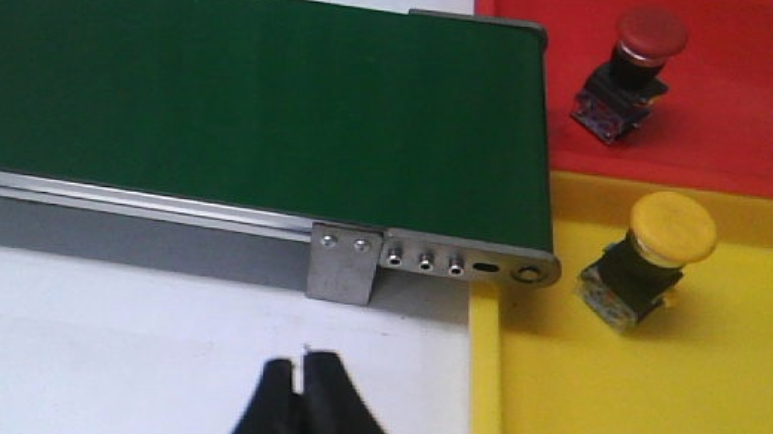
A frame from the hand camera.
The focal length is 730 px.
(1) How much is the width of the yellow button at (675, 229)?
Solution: roughly 3.7cm
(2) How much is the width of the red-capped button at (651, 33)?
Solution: roughly 3.6cm
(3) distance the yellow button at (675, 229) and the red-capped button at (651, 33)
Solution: roughly 12.9cm
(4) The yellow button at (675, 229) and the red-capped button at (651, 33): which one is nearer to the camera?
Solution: the yellow button
